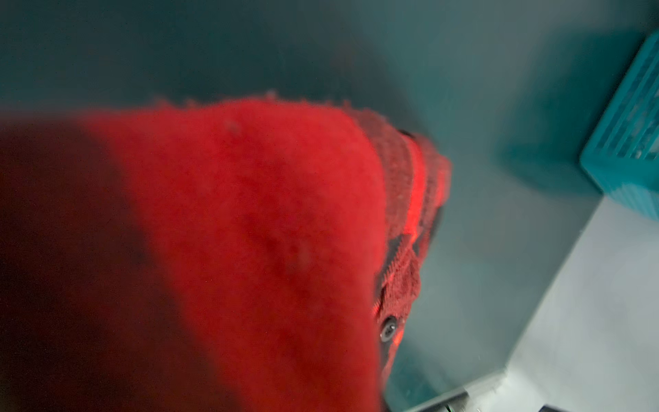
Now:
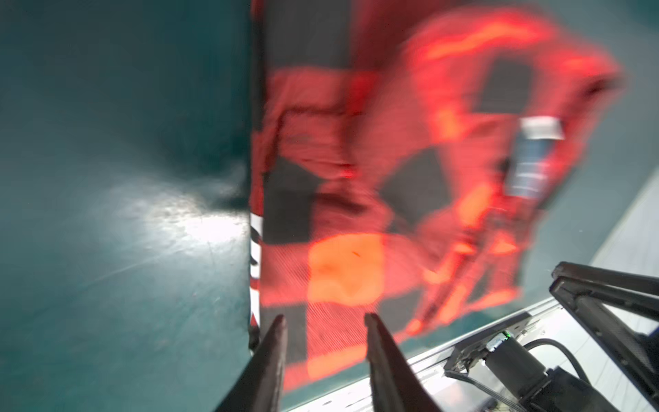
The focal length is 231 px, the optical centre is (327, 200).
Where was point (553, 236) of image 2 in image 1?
[475, 327]
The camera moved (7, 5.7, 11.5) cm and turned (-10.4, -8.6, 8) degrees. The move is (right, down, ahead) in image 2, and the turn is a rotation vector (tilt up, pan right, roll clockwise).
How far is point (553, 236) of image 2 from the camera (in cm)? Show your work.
Same point in image 1: (475, 327)
Lens distortion: small, but non-square pixels can throw off triangulation
Depth ≈ 30.0 cm
